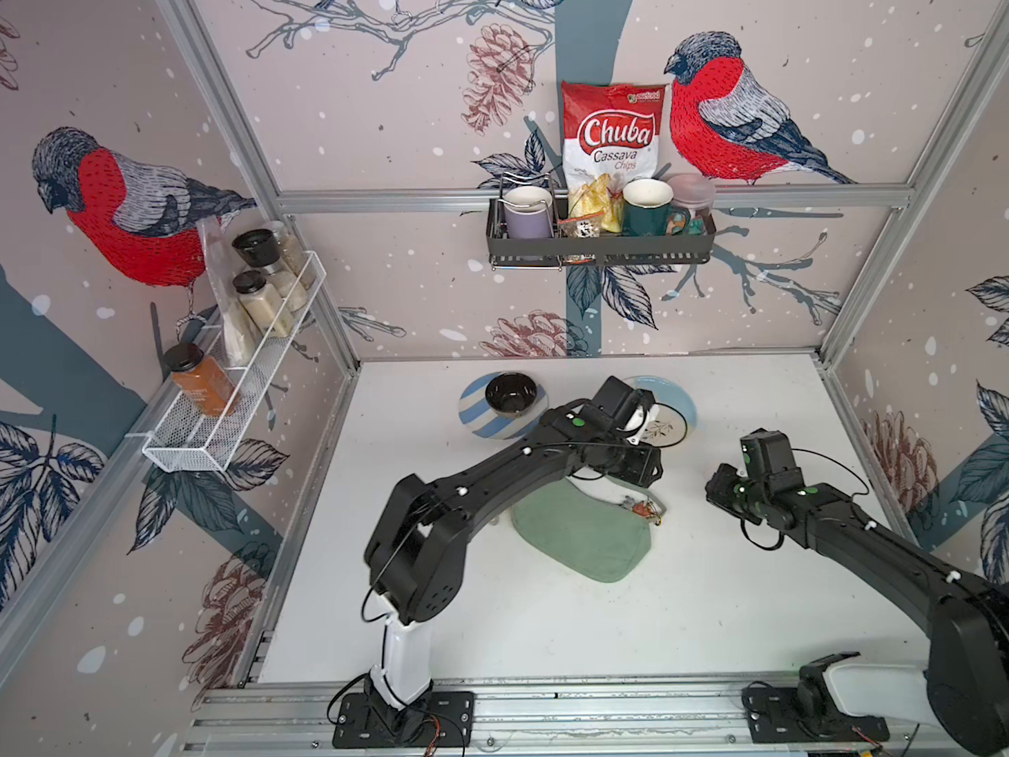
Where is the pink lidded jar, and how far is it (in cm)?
(695, 194), 86.0 cm
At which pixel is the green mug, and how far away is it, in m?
(649, 206), 0.807 m
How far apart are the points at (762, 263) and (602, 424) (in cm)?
66.7
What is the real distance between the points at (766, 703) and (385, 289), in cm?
105.3
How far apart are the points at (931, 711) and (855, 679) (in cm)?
14.0
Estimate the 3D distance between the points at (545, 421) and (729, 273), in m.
0.713
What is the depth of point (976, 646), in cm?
41.9
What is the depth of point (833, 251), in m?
1.095
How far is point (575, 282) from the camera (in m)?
1.152
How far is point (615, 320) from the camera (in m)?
1.226
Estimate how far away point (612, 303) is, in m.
1.200
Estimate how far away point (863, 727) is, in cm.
73.2
